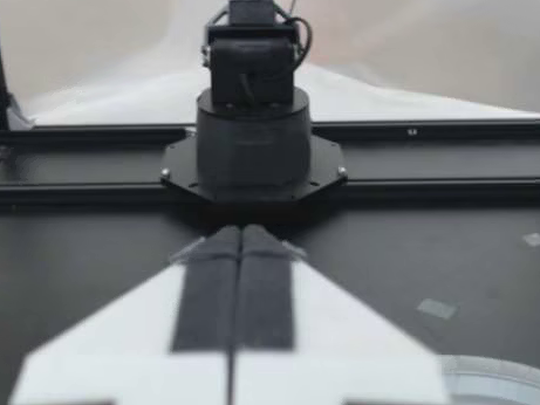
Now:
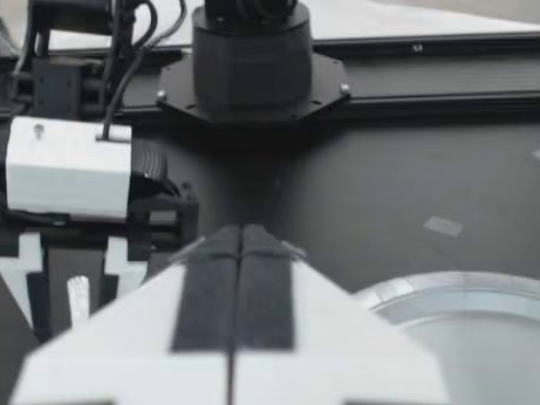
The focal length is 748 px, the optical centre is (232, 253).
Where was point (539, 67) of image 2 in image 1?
[529, 153]
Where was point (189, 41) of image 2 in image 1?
[193, 121]
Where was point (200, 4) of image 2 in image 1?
[206, 87]
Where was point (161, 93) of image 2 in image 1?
[164, 170]
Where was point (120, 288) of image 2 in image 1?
hidden
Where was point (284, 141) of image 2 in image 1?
[282, 220]
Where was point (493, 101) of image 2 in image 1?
[485, 186]
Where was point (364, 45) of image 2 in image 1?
[361, 128]
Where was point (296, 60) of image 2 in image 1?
[296, 143]
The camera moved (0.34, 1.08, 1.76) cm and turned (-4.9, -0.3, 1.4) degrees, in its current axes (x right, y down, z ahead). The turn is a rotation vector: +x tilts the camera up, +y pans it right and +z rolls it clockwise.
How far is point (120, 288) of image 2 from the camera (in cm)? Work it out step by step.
In image 1: hidden, so can't triangulate
Estimated depth: about 42.5 cm
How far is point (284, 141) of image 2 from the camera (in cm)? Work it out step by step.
In image 1: (282, 220)
Lens distortion: small
Without the rotation = (282, 220) rotated by (4.9, 0.3, -1.4) degrees = (285, 154)
Shift in y = 154 - 141 = 13 px
Pixels from centre = 154 - 253 = -99 px
Depth = (focal length * move down - pixels from centre * move ahead) / shift = (748 * 1.08 - (-99) * 1.76) / 13 = (807.84 - (-174.24)) / 13 = 982.08 / 13 = 75.5 cm
